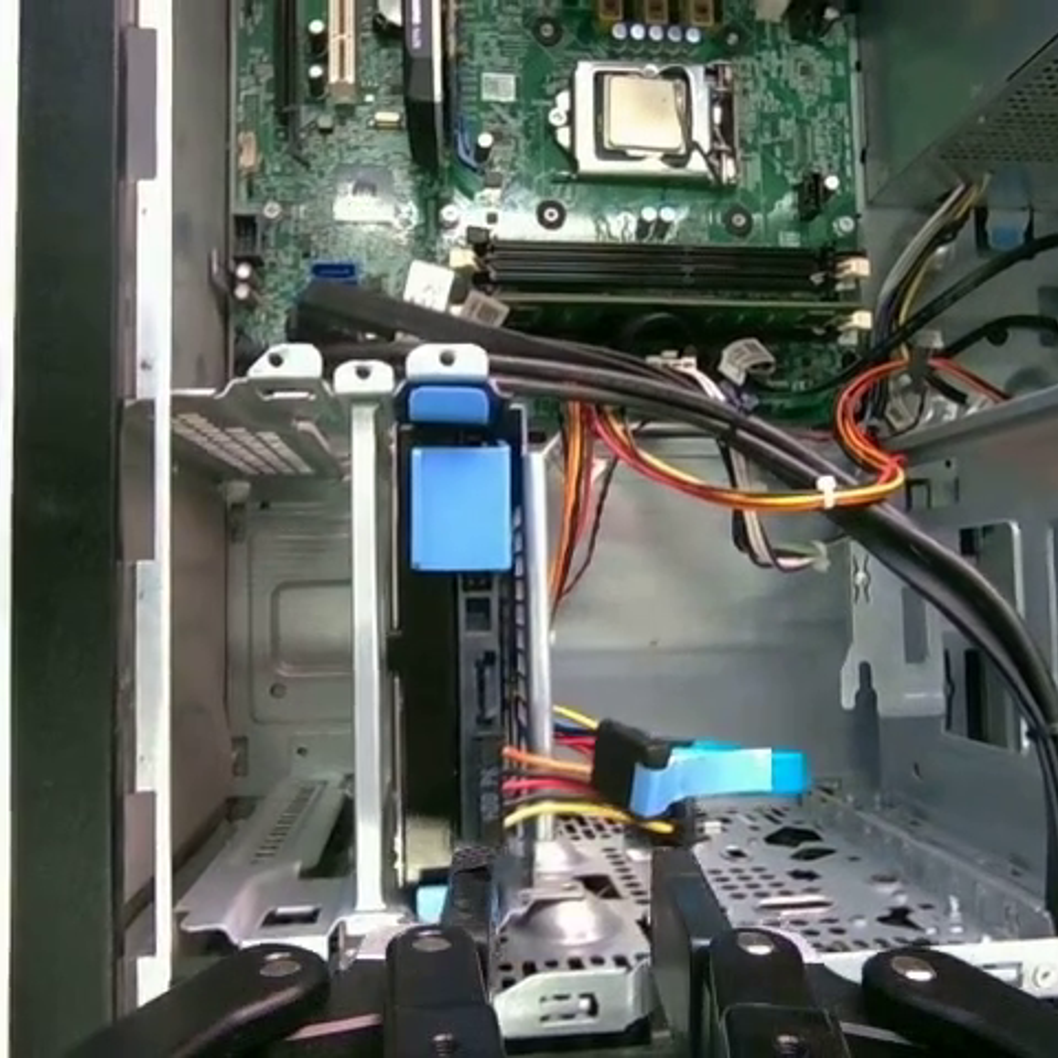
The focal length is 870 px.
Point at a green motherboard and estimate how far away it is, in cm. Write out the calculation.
Location: (640, 155)
Endpoints: (235, 198), (857, 210)
Size in pixels = sqrt((857 - 235)^2 + (210 - 198)^2) = 622 px
Physical size ≈ 24.3 cm
Distance = focal length * physical size / size in pixels = 870 * 24.3 / 622 = 34.0 cm
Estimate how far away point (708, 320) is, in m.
0.317
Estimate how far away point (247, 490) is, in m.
0.332
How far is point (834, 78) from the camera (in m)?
0.352
